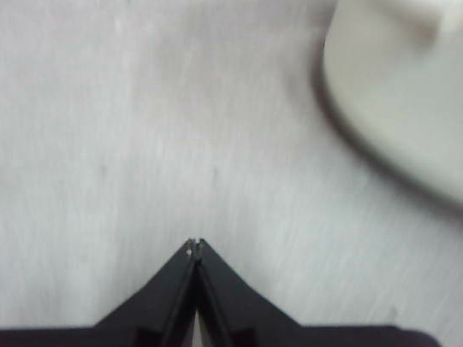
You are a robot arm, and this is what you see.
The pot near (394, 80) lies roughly 14.9 centimetres from the fingertips.
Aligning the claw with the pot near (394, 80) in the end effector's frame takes 10.5 centimetres right and 4.6 centimetres up.
